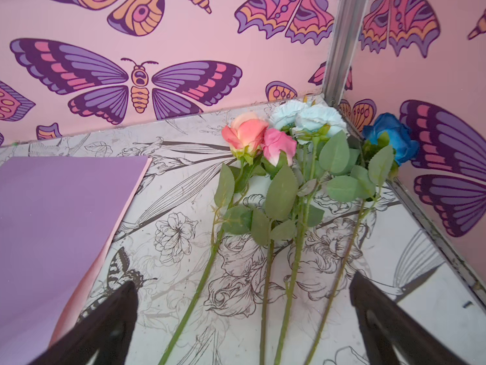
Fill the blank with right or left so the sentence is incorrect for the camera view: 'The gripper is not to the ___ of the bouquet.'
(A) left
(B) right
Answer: A
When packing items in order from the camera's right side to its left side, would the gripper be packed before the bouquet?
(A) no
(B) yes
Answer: A
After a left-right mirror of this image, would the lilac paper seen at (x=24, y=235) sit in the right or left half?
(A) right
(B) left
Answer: A
